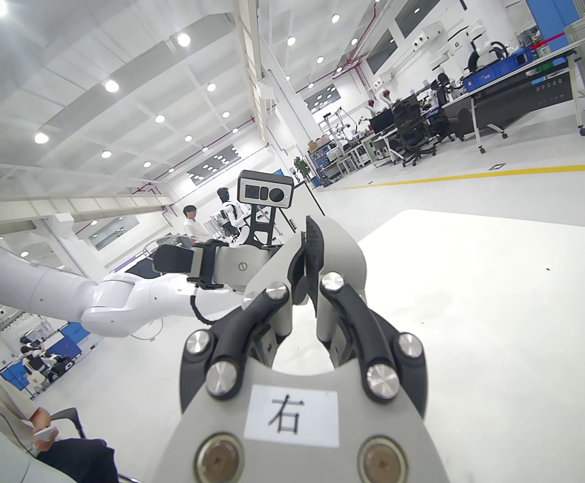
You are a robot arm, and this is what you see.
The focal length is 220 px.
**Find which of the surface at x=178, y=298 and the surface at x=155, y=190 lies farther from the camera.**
surface at x=155, y=190

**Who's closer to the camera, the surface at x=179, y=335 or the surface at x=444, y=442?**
surface at x=444, y=442

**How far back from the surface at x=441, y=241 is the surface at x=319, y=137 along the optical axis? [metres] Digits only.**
5.53

